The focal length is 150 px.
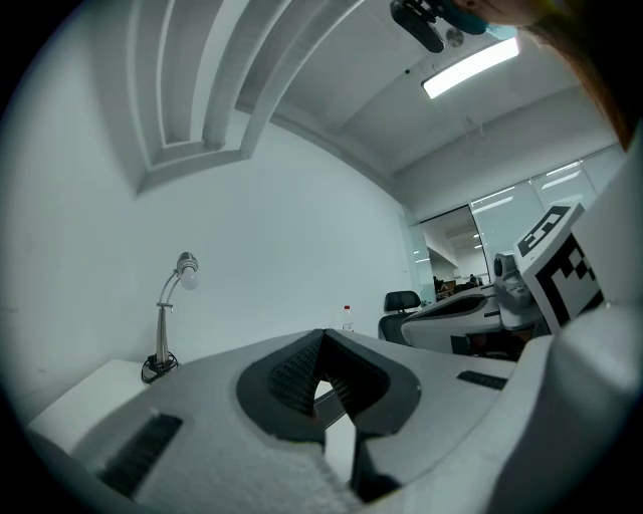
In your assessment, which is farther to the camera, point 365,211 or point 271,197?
point 365,211

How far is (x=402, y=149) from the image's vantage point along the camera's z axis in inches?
89.49

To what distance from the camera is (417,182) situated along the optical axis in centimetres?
251.8

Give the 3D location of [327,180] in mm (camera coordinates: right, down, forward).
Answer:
(31, -643, 1208)

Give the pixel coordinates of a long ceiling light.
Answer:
[470,69]

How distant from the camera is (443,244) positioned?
14.477ft

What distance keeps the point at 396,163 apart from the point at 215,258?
3.357m

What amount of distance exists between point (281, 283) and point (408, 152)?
3199 mm

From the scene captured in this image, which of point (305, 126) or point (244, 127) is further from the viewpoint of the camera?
point (305, 126)

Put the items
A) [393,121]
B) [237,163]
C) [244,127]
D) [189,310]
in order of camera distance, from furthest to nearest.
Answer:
[393,121], [244,127], [237,163], [189,310]

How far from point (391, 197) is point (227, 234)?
83.32 inches

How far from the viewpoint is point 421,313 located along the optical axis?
14.5 centimetres

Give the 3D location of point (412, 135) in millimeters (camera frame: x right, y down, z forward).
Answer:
(1535, -2090, 1979)

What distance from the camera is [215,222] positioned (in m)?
0.626

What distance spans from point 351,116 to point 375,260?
195.8cm

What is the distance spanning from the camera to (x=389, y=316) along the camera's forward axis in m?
1.197

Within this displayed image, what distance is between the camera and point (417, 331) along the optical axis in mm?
123

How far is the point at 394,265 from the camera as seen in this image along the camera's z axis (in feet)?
5.022
